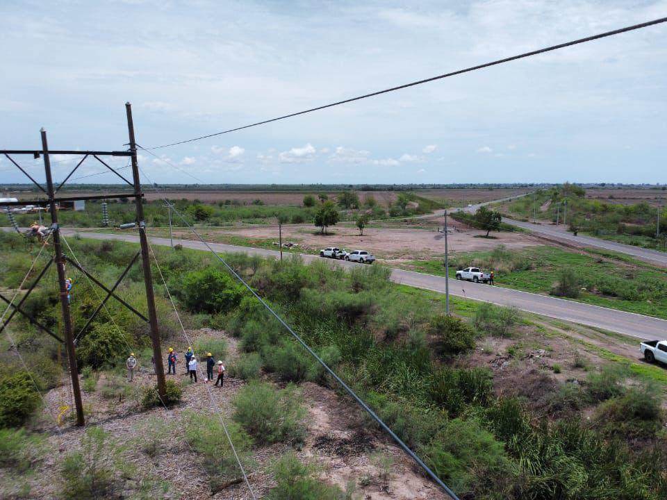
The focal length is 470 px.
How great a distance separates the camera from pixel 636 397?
1728cm

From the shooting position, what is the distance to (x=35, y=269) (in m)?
35.9

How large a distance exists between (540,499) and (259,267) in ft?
104

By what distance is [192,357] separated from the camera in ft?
70.6

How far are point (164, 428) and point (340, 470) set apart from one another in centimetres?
607

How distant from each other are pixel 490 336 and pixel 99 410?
65.2ft

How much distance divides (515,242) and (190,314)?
176ft

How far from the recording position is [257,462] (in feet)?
48.3

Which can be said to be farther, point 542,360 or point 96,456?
point 542,360

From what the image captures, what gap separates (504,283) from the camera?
44.3 m

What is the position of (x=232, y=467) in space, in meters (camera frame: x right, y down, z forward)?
(-2.96, 6.43, 14.03)

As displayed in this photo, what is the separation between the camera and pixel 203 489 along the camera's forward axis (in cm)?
1315

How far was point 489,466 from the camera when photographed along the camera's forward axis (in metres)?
15.0

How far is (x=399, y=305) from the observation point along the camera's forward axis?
97.8 ft

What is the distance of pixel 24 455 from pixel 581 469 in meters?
16.7

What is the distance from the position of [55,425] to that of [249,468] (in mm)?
7361

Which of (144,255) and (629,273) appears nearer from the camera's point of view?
(144,255)

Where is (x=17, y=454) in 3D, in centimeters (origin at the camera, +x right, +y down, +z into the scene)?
(-881, 573, 1371)

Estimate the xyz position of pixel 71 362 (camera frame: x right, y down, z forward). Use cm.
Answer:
(-832, 360, 1555)

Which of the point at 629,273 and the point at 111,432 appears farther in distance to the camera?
the point at 629,273

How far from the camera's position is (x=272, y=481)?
1357 cm

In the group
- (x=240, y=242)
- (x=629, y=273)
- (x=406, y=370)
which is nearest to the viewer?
(x=406, y=370)

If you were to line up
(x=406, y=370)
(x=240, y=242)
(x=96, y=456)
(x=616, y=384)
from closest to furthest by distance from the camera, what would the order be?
(x=96, y=456)
(x=616, y=384)
(x=406, y=370)
(x=240, y=242)
